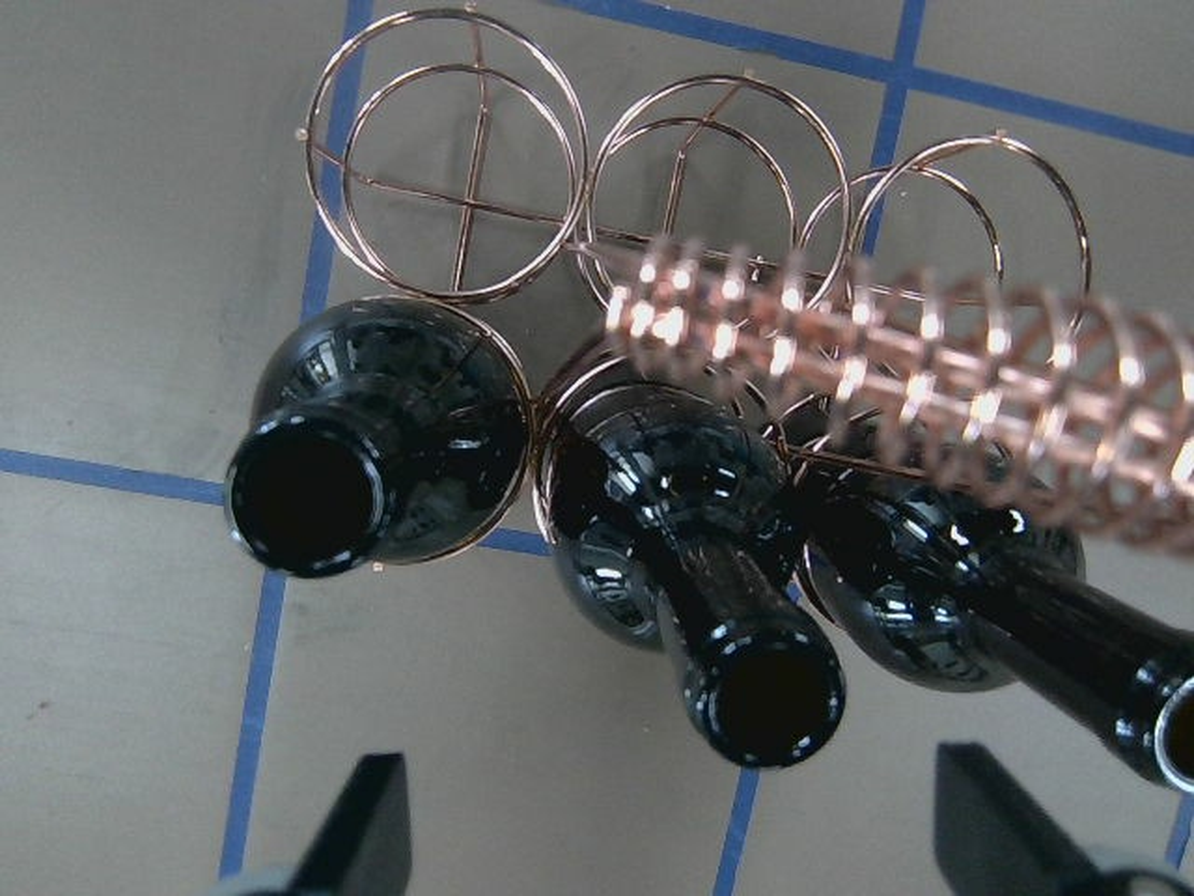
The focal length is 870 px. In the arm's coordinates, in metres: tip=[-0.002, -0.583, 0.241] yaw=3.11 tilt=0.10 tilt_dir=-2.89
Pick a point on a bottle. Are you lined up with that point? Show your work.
Bottle: pixel (383, 448)
Going straight down, the gripper lands at: (618, 639)
Gap right in the image ≈ -0.047 m
Gap up in the image ≈ 0.060 m
Image right, in the arm's axes = (cos(yaw), sin(yaw)) = (cos(3.11), sin(3.11)) = (-1.000, 0.032)
Image up, in the arm's axes = (-sin(yaw), cos(yaw)) = (-0.032, -1.000)
Move = gap right × image right + gap up × image up = -0.047 × (-1.000, 0.032) + 0.060 × (-0.032, -1.000) = (0.045, -0.062) m
Target = tip + move = (-0.002, -0.583) + (0.045, -0.062) = (0.043, -0.645) m
Length of the move = √(0.045² + (-0.062)²) = 0.077 m
Lined up (within 0.02 m)? 0.077 ≥ 0.02, so no
